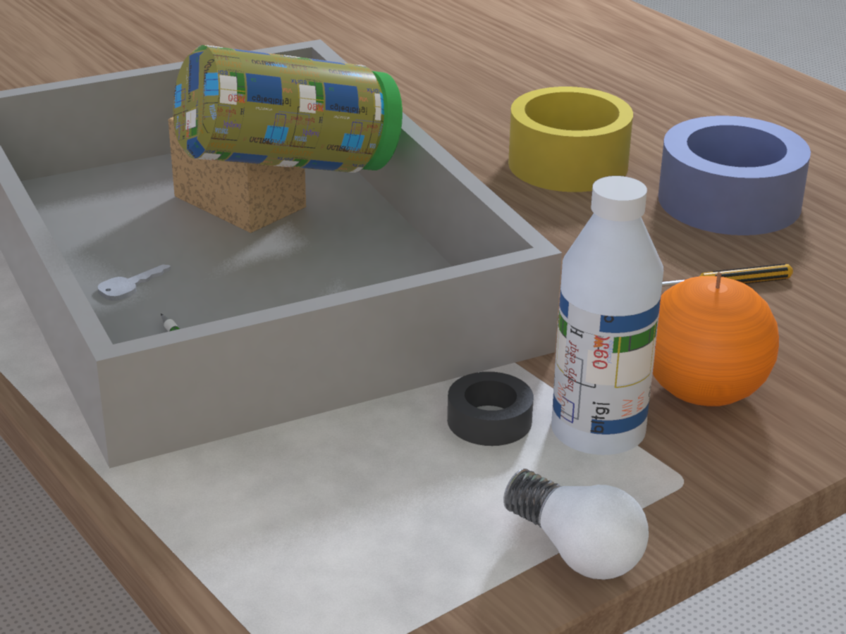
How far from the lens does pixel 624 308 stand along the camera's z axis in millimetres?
852

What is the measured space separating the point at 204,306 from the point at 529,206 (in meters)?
0.283

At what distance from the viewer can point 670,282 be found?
3.499 ft

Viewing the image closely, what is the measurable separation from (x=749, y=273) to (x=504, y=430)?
0.266 metres

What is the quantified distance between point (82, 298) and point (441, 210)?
0.288m

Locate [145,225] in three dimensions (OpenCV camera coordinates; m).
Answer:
(-0.208, -0.069, 1.137)

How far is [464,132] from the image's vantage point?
129.1 centimetres

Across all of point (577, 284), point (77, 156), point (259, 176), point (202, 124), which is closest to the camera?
point (577, 284)

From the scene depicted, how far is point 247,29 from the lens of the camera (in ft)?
4.891

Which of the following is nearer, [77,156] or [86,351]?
[86,351]

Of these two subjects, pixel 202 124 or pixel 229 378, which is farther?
pixel 202 124

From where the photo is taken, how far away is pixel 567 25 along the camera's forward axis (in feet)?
4.958

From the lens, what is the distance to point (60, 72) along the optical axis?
1.393 m

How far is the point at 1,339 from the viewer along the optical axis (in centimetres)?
100.6

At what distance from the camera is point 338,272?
1.081 m

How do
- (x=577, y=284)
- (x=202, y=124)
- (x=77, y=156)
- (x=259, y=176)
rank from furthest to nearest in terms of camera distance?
(x=77, y=156), (x=259, y=176), (x=202, y=124), (x=577, y=284)

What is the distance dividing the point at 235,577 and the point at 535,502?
0.165 meters

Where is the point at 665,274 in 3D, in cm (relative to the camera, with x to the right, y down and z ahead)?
(17.4, -3.1, 109.0)

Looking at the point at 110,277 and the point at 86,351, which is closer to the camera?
the point at 86,351

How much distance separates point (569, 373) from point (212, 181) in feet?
1.219

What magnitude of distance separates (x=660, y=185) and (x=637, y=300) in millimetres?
349

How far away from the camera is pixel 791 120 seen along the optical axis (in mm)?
1322

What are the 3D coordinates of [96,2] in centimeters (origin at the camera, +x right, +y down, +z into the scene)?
(-33.3, -32.1, 154.9)
